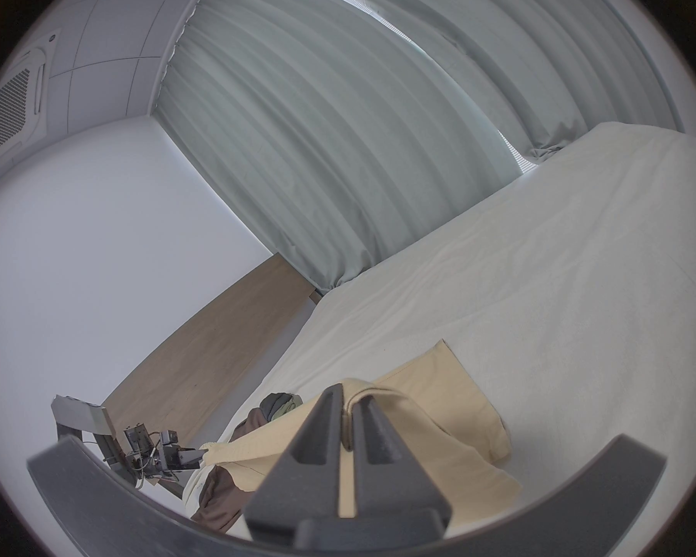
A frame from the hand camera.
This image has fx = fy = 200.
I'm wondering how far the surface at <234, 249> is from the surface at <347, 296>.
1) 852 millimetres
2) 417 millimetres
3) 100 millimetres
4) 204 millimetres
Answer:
1
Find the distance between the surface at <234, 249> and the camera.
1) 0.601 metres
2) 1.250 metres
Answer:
2
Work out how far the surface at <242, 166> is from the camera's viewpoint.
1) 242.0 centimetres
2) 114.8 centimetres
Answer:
2
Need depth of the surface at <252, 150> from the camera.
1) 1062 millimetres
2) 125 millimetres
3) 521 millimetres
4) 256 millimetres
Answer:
1
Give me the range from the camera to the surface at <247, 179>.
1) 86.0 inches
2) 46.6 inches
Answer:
2
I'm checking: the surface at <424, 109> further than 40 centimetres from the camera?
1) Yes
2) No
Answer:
1
